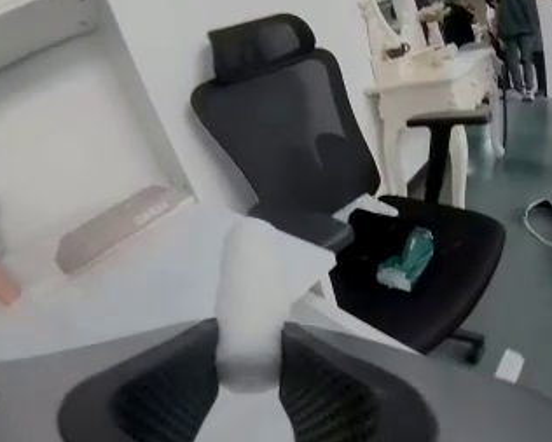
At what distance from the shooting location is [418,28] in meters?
1.41

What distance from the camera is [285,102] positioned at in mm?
778

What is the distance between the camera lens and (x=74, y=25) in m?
0.42

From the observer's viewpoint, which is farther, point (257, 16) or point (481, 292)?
point (257, 16)

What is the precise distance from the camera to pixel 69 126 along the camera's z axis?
1.769ft

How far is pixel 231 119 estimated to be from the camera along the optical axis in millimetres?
707

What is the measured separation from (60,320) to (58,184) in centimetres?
40.1

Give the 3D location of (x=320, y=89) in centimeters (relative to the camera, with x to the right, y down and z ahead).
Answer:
(15.7, -44.2, 82.9)

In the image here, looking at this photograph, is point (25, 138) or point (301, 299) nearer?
point (301, 299)

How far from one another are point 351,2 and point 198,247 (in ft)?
4.56

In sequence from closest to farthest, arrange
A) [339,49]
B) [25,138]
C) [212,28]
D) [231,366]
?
1. [231,366]
2. [25,138]
3. [212,28]
4. [339,49]

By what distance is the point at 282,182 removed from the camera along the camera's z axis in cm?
77.1

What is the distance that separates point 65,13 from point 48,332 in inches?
24.77

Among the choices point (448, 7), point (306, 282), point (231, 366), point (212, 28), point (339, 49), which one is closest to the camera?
point (231, 366)

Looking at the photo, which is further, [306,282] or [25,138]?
[25,138]

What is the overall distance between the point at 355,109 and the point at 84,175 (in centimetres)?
115.0

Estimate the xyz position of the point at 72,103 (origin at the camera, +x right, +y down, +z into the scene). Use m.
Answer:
(-0.525, -0.297, 0.530)

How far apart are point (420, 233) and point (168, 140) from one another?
0.62m

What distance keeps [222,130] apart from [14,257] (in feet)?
2.20

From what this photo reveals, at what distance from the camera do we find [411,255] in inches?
22.78

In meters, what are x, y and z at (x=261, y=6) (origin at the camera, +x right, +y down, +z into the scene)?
(-0.042, -0.767, 0.770)

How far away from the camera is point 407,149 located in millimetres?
1543

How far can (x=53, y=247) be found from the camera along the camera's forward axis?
56.8cm
